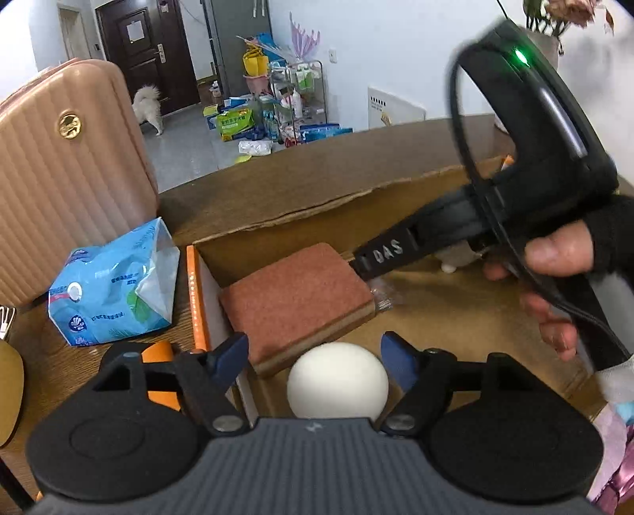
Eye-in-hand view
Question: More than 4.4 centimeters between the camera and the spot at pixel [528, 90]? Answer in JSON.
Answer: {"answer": true}

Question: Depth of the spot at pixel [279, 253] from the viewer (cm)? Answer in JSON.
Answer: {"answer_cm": 23.3}

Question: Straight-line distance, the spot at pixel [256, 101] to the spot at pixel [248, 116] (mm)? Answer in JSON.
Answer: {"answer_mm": 151}

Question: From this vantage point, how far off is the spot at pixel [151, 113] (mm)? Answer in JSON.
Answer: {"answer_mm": 2556}

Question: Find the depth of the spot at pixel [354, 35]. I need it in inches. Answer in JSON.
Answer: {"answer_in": 44.8}

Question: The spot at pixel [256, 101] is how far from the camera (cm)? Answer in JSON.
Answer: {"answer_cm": 217.5}

